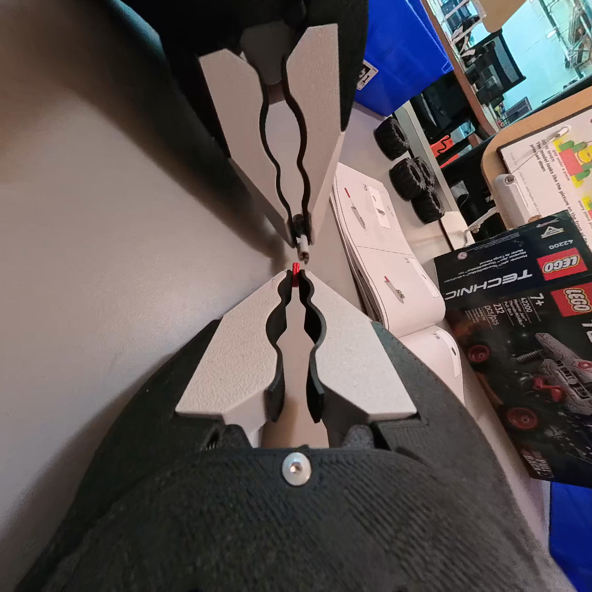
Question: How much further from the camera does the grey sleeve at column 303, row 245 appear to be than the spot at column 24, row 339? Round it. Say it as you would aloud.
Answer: Seven centimetres.

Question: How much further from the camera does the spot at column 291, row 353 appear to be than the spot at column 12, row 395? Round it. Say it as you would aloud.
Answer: Eight centimetres.

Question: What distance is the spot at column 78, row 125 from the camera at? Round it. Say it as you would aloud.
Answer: Twelve centimetres.

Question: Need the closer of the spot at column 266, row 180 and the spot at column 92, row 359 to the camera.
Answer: The spot at column 92, row 359.

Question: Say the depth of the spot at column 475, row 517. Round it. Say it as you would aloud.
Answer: Four centimetres.

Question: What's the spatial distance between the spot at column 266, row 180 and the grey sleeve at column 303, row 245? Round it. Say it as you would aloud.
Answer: Four centimetres.

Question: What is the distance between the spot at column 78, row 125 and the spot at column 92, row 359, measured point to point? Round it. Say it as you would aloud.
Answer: Eleven centimetres.

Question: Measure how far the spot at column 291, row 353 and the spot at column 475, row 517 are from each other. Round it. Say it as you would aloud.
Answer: Twelve centimetres.

